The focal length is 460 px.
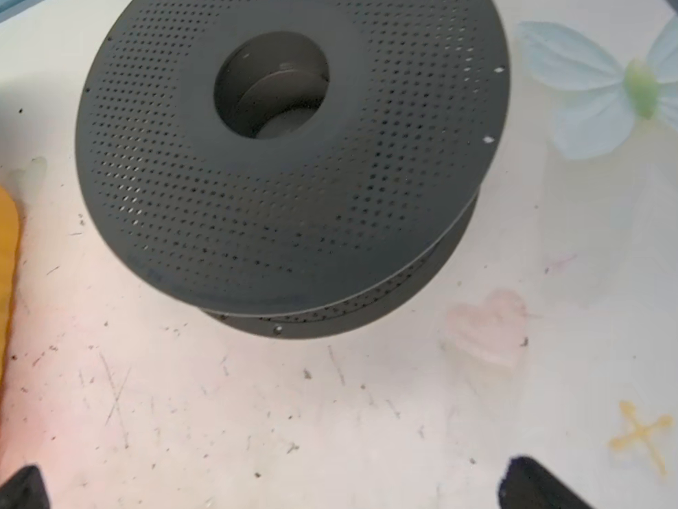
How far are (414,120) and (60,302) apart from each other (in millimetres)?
225

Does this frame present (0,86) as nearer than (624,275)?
No

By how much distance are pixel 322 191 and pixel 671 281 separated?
16.2cm

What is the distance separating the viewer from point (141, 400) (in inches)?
9.48

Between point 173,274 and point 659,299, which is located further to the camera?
point 659,299

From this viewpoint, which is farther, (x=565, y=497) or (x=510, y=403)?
(x=510, y=403)

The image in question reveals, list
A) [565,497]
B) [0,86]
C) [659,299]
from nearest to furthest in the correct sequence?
[565,497] → [659,299] → [0,86]

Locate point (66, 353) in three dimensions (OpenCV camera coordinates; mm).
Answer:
(-159, 54, 252)

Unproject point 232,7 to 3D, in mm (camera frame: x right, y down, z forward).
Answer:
(-54, -117, 222)

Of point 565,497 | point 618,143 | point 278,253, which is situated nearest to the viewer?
point 565,497

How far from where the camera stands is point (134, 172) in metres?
0.20

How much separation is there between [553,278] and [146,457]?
0.22m

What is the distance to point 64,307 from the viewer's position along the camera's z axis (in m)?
0.26

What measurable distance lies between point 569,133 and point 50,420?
1.026 feet

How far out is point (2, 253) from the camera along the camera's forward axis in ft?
0.83

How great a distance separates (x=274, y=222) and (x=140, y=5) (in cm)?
14.7

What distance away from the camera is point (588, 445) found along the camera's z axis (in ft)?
0.71

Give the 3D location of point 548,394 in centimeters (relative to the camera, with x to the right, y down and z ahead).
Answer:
(8.9, 5.6, 22.5)

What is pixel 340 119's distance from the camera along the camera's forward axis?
0.649 ft

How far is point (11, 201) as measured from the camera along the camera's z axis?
0.878 feet

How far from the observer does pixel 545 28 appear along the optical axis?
0.27 metres

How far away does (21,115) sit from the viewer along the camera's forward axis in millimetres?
302

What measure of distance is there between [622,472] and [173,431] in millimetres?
199
